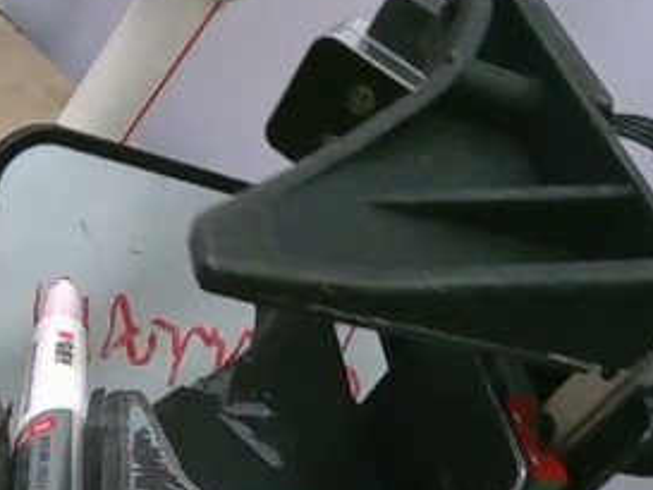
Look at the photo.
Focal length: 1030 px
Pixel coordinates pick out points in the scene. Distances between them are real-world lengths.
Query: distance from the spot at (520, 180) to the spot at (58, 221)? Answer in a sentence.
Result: The spot at (520, 180) and the spot at (58, 221) sit about 0.164 m from each other.
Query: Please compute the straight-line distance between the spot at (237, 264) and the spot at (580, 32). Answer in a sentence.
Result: From the spot at (237, 264) to the spot at (580, 32) it is 0.656 m.
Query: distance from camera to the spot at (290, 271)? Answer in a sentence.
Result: As far as I can tell, the spot at (290, 271) is 0.152 m from the camera.
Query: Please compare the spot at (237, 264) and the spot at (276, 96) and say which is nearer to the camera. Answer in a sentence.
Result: Between the spot at (237, 264) and the spot at (276, 96), the one more in the foreground is the spot at (237, 264).
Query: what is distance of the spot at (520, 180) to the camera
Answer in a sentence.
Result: The spot at (520, 180) is at a depth of 0.203 m.
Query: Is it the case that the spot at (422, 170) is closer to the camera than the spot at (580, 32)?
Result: Yes.
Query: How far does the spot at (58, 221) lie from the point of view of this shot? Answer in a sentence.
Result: In this image, the depth of the spot at (58, 221) is roughly 0.315 m.
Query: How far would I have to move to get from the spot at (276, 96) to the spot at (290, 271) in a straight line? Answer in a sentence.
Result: The segment joining the spot at (276, 96) and the spot at (290, 271) has a length of 0.723 m.
